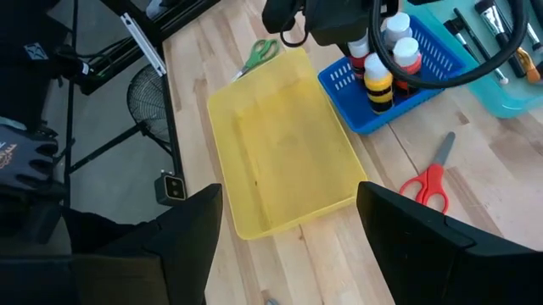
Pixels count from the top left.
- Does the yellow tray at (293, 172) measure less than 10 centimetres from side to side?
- No.
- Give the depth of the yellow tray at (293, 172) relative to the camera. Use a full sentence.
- Seen from the camera, the yellow tray at (293, 172) lies at a depth of 44.1 centimetres.
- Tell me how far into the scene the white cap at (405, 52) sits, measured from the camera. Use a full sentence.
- The white cap at (405, 52) lies at roughly 31.5 centimetres from the camera.
